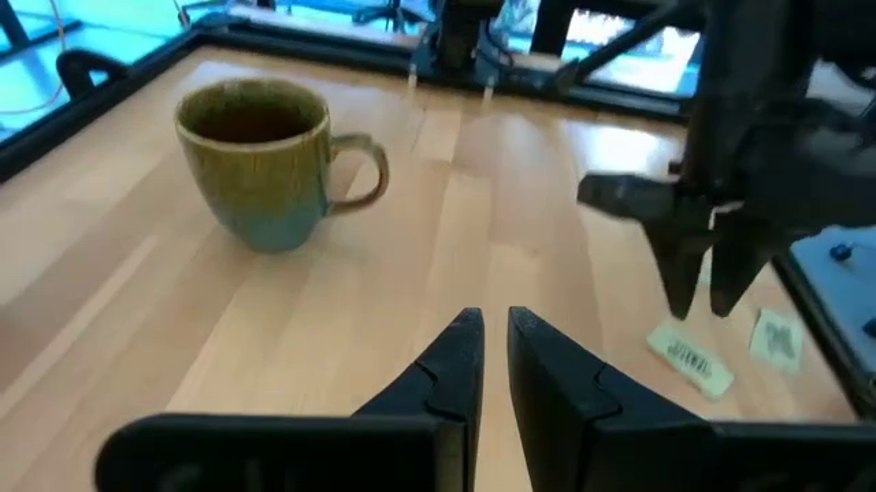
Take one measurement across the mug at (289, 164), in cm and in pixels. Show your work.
Real size ~ 12.1 cm
Edge pixels: (239, 78), (320, 218)
Size in pixels = sqrt((320 - 239)**2 + (218 - 78)**2) = 162 px
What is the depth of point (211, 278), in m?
0.34
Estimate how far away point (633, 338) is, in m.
0.34
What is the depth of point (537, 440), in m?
0.08
